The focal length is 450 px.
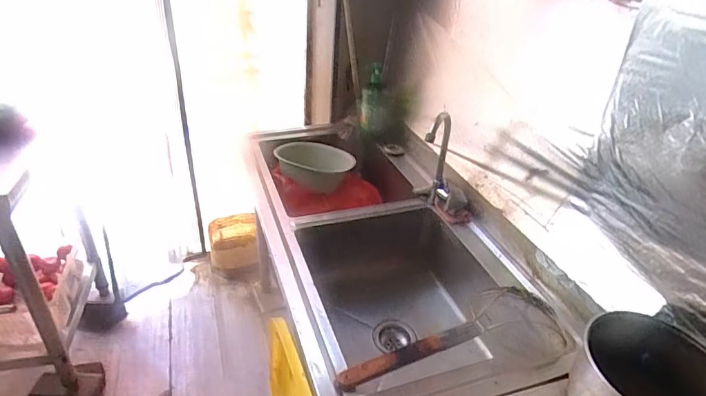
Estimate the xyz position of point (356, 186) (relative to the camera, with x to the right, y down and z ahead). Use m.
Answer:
(0.013, -0.039, 1.528)

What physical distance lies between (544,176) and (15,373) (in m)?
1.60

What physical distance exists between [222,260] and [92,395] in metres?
0.74

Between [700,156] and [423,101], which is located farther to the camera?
[423,101]

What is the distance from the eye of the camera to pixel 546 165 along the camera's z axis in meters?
1.08

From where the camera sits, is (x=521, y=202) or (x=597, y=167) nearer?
(x=597, y=167)

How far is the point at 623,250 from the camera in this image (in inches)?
35.40

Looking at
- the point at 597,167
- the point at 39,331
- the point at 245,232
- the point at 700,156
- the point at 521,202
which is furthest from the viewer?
the point at 245,232

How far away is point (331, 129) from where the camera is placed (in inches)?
68.59

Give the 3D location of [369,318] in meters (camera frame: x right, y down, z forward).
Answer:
(0.045, 0.337, 1.255)

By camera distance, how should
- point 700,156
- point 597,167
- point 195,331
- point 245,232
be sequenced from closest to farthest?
point 700,156
point 597,167
point 195,331
point 245,232

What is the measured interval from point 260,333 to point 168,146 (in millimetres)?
973

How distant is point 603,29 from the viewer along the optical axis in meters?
1.41

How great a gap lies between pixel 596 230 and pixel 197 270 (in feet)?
5.42

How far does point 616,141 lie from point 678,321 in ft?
1.16

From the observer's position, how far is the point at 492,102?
5.351ft

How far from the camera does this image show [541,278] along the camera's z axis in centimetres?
105.6

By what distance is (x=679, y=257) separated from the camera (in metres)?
0.79

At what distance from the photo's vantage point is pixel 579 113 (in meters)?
1.61

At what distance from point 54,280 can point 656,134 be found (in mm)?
1690

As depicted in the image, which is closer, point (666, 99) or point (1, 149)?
point (666, 99)

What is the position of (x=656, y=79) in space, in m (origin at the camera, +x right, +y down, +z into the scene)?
(0.552, -0.215, 0.817)

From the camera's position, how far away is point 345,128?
175.3cm
